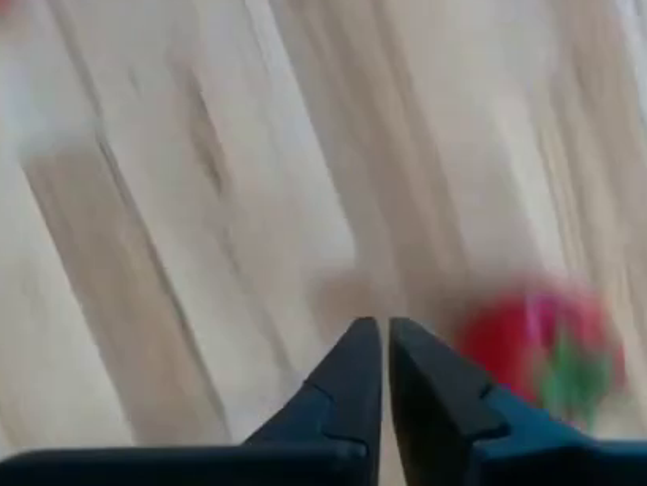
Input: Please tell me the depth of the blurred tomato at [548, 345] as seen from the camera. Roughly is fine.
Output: About 20 centimetres.
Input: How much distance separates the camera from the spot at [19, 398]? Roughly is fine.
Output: Around 24 centimetres.
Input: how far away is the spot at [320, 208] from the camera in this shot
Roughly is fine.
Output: Close to 25 centimetres.
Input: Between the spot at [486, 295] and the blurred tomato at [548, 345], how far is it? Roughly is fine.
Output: Roughly 6 centimetres in a straight line.
